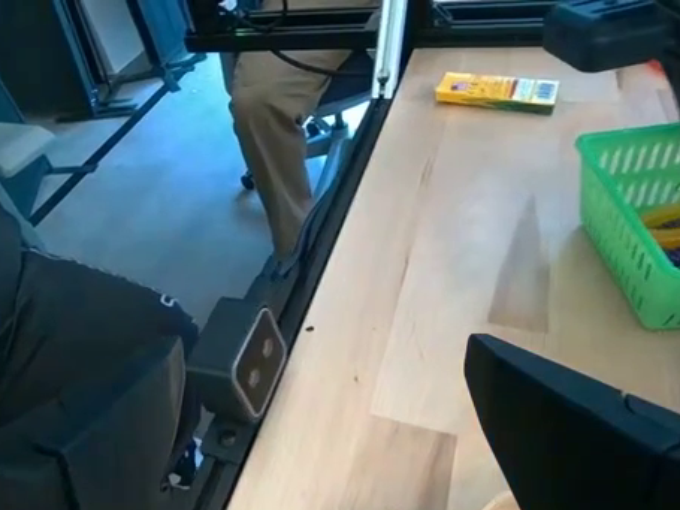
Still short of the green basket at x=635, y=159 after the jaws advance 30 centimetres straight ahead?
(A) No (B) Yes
(A) No

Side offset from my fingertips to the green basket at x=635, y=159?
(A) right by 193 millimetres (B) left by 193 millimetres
(A) right by 193 millimetres

